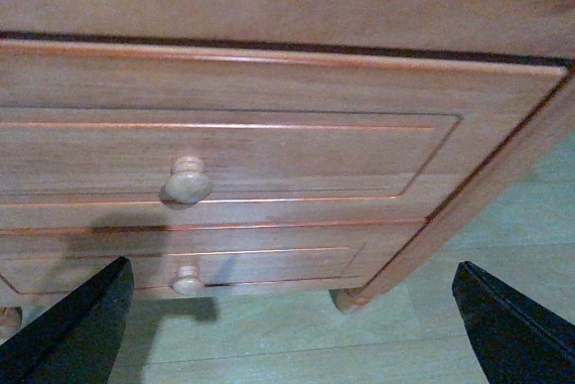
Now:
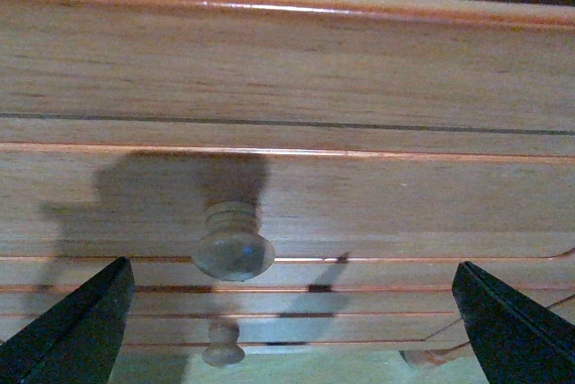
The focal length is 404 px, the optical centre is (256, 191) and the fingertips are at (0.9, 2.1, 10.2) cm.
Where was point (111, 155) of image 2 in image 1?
[120, 129]
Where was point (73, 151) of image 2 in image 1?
[99, 127]
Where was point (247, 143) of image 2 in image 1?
[193, 121]
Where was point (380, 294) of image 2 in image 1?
[291, 229]
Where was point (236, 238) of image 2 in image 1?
[187, 178]
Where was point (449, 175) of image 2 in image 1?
[306, 138]
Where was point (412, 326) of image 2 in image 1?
[325, 261]
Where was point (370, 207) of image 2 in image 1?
[267, 159]
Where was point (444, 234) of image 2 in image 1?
[317, 178]
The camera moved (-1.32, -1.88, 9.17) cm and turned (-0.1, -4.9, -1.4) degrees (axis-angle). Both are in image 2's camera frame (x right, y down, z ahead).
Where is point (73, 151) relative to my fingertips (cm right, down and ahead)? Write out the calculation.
Same point in image 1: (99, 127)
Lens distortion: small
Without the rotation = (99, 127) rotated by (0.1, 4.9, 1.4) degrees = (139, 125)
Parallax in x = 139 - 73 = 66 px
Pixels from centre = 139 - 256 = -117 px
Depth = (focal length × move right - pixels from centre × move ahead) / parallax = (404 × (-1.32) - (-117) × 9.17) / 66 = (-533.28 - (-1072.89)) / 66 = 539.61 / 66 = 8.2 cm
Right of the camera = (x - centre x) × depth / focal length = (73 - 256) × 8.2 / 404 = -3.7 cm
Down from the camera = (y - centre y) × depth / focal length = (151 - 191) × 8.2 / 404 = -0.8 cm
Offset = (right, down, depth) - fingertips = (-3.7, -0.8, 8.2) - (0.9, 2.1, 10.2) = (-4.6, -2.9, -2.0) cm
Would closing now pinch that exact spot? no
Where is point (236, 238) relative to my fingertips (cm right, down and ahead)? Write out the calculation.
Same point in image 1: (187, 178)
Lens distortion: small
Without the rotation = (187, 178) rotated by (0.1, 4.9, 1.4) degrees = (222, 176)
Parallax in y = 176 - 238 = -62 px
Pixels from centre = 176 - 191 = -15 px
Depth = (focal length × move down - pixels from centre × move ahead) / parallax = (404 × (-1.88) - (-15) × 9.17) / (-62) = (-759.52 - (-137.55)) / (-62) = -621.97 / (-62) = 10.0 cm
Right of the camera = (x - centre x) × depth / focal length = (236 - 256) × 10.0 / 404 = -0.5 cm
Down from the camera = (y - centre y) × depth / focal length = (238 - 191) × 10.0 / 404 = 1.2 cm
Offset = (right, down, depth) - fingertips = (-0.5, 1.2, 10.0) - (0.9, 2.1, 10.2) = (-1.4, -0.9, -0.2) cm
Would closing now pinch that exact spot? yes
